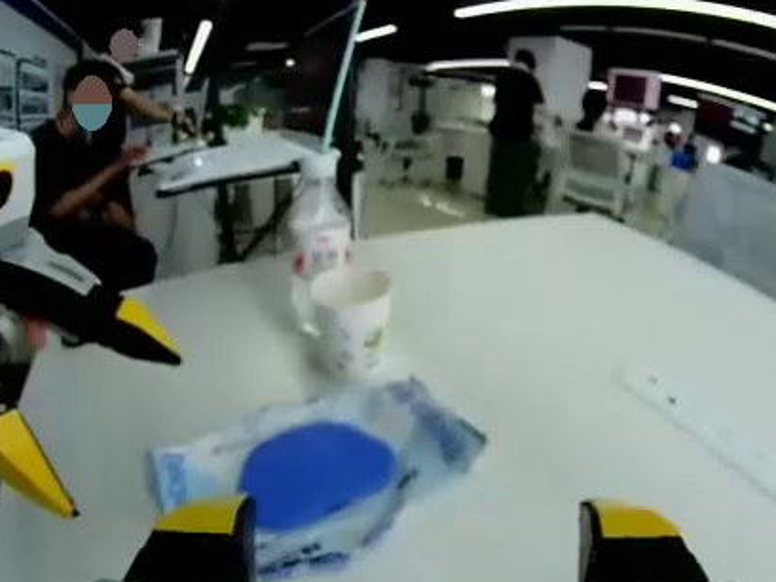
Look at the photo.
**Question:** If the photo were flipped upside down, which of the bottle @ (319, 217) or the cup would end up nearer the bottom edge?
**Answer:** the bottle

**Question:** Suppose the image is mirrored top-to-bottom; is the bottle @ (319, 217) then positioned lower in it than the cup?
**Answer:** yes

